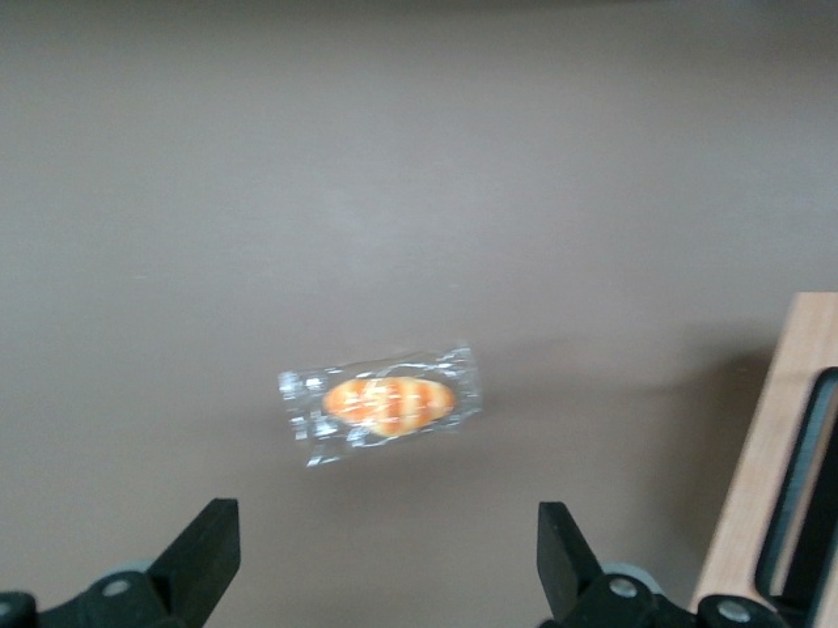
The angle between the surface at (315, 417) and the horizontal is 6 deg.
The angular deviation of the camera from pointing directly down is 5 deg.
